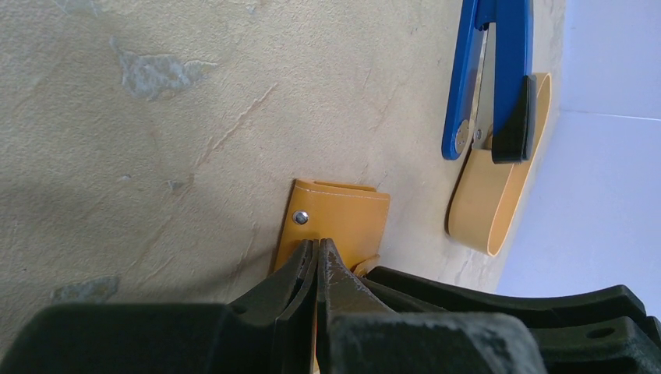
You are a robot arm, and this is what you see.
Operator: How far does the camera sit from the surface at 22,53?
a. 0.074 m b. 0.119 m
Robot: a
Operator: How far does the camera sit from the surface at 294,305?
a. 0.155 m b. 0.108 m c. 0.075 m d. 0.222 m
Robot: c
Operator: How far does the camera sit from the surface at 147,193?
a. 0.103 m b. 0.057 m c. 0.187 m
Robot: a
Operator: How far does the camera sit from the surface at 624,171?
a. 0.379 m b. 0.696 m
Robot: b
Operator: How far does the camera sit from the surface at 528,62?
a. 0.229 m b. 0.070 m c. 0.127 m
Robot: a
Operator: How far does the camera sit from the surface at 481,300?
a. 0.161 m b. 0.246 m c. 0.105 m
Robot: a
